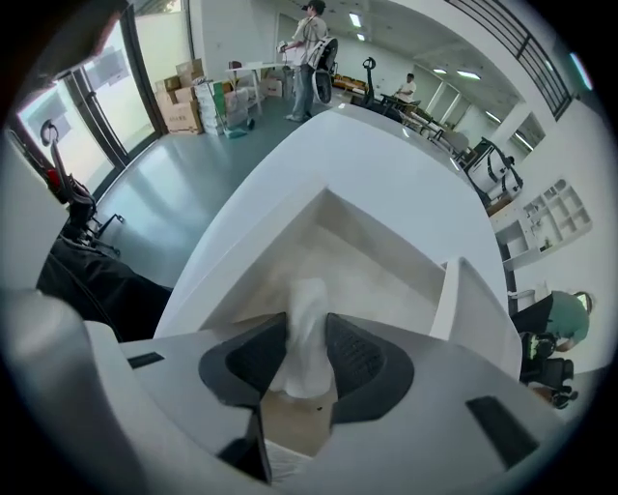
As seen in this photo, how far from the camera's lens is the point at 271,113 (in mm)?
1761

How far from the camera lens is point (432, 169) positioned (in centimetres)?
34.1

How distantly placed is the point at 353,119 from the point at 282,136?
1.47 m

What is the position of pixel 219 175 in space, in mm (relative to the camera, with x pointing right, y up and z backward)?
(-804, 619, -1116)

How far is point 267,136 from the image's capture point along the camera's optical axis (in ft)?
4.73

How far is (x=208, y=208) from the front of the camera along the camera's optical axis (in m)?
0.97

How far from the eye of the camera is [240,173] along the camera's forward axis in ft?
3.77

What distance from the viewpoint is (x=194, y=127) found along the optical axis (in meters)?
1.30

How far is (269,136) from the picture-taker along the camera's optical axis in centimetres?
144.3

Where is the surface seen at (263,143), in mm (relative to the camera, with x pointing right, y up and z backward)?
(-510, 1106, -1374)

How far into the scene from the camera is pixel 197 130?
1.34m

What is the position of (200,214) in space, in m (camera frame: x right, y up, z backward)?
(-0.823, 0.231, -0.941)

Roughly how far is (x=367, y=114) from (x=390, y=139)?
18.7cm

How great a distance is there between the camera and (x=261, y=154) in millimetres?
1291

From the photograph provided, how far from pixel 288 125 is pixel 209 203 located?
1.50 meters
